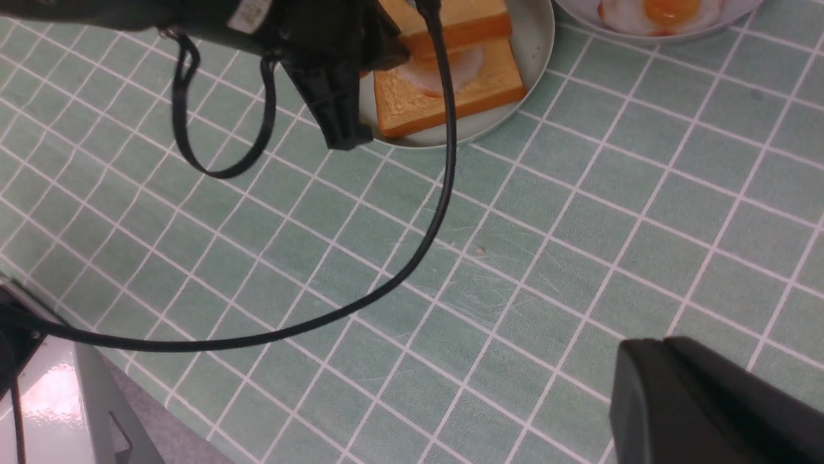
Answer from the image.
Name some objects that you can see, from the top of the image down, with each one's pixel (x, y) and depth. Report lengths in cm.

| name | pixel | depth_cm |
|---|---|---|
| white plate | [533, 21] | 46.5 |
| toy bread slice | [403, 109] | 45.7 |

